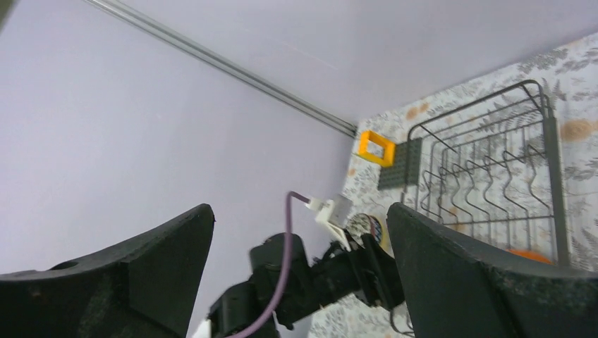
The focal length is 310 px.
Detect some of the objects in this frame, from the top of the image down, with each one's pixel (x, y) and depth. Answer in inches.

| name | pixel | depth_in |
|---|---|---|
| yellow plastic frame | [388, 146] | 32.7 |
| black wire dish rack | [488, 170] | 23.2 |
| dark green square | [392, 177] | 31.5 |

